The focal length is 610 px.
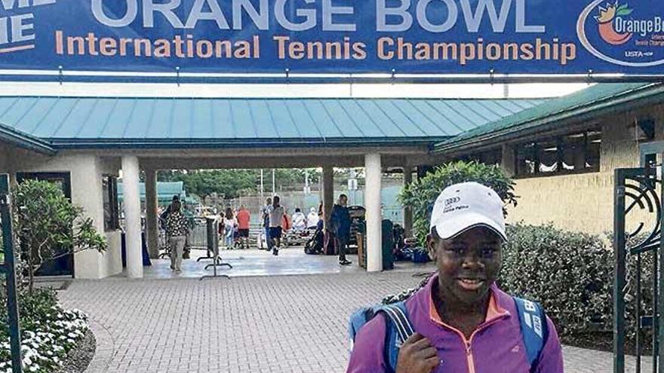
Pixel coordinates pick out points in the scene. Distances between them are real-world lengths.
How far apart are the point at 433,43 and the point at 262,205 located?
28.9m

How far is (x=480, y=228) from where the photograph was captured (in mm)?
1678

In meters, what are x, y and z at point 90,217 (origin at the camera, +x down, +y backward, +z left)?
(0.65, -12.84, 5.08)

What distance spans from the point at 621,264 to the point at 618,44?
2338 mm

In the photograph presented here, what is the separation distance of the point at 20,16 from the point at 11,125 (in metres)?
9.91

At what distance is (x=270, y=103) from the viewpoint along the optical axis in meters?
16.7

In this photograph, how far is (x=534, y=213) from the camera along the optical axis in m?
11.6

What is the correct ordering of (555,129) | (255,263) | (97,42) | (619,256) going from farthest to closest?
(255,263)
(555,129)
(97,42)
(619,256)

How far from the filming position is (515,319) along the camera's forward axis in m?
1.71

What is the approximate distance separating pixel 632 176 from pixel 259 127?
1100 centimetres

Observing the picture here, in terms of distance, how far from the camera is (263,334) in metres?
7.74

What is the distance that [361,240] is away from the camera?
14.4 m

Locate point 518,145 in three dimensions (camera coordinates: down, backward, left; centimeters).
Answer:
(-82, -1225, -374)

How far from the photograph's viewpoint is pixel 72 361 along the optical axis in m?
6.26

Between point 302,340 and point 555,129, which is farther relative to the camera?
point 555,129

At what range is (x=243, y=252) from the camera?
1952 cm

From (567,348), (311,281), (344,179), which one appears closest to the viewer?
(567,348)

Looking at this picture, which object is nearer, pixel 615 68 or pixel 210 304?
pixel 615 68

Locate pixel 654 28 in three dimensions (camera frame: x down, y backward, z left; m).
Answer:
(-1.36, -5.27, -2.78)

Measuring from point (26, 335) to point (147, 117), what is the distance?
364 inches

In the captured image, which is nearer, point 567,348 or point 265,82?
point 265,82

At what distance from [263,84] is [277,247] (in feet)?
44.2

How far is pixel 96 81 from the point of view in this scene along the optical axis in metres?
4.86
